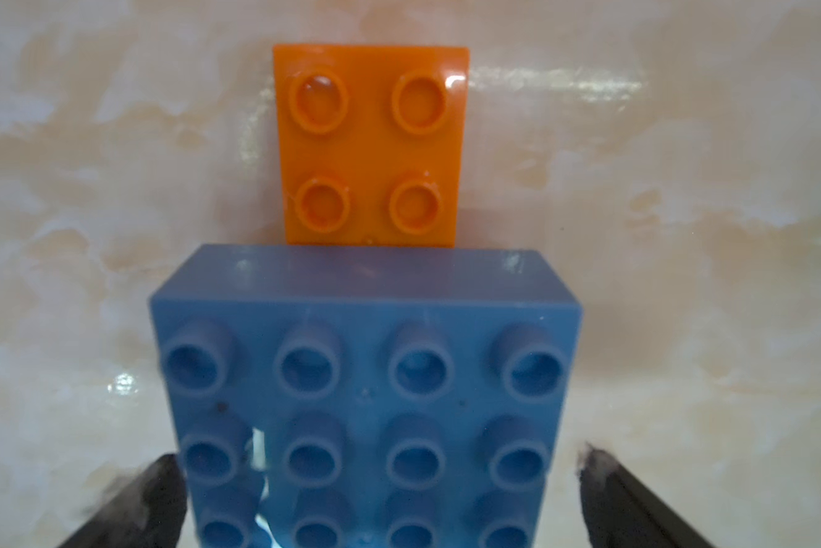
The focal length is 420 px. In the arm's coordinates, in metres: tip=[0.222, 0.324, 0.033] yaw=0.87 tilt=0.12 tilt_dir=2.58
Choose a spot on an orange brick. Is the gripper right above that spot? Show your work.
Orange brick: pixel (370, 146)
Spot straight below the gripper: (375, 486)
Gap right in the picture ≈ -0.002 m
Gap up in the picture ≈ 0.070 m
Picture right, in the arm's axes = (cos(yaw), sin(yaw)) = (cos(0.87), sin(0.87)) = (0.645, 0.764)
Picture up, in the arm's axes = (-sin(yaw), cos(yaw)) = (-0.764, 0.645)
Move = gap right × picture right + gap up × picture up = -0.002 × (0.645, 0.764) + 0.070 × (-0.764, 0.645) = (-0.055, 0.044) m
New position = tip + move = (0.222, 0.324) + (-0.055, 0.044) = (0.167, 0.368) m
Length of the move = √((-0.055)² + 0.044²) = 0.070 m
Lined up (within 0.02 m)? 0.070 ≥ 0.02, so no
